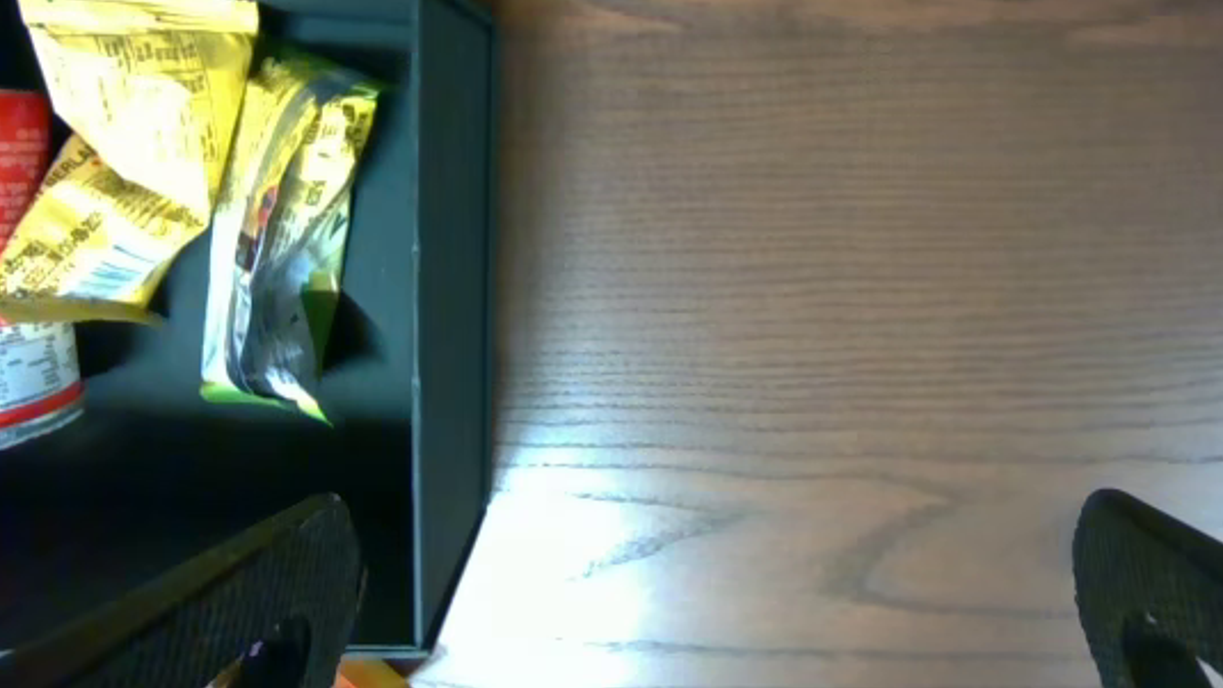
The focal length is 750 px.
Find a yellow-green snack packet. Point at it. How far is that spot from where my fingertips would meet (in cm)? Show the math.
Where the fingertips would meet: pixel (702, 550), depth ~ 9.5 cm
Yellow-green snack packet: pixel (282, 216), depth ~ 22.3 cm
Ahead = object depth - fingertip depth = 22.3 - 9.5 = 12.8 cm
Right of the fingertips ~ -12.7 cm
Down from the fingertips ~ -5.4 cm
Straight-line distance = sqrt(ahead**2 + right**2 + down**2) = sqrt(12.8**2 + (-12.7)**2 + (-5.4)**2) = 18.8 cm
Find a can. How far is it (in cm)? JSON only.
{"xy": [28, 350], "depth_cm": 21.2}
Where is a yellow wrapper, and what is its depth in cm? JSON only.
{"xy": [145, 49], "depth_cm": 19.9}
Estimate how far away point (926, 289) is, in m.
0.279
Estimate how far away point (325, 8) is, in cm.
21.8
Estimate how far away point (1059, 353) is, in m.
0.288
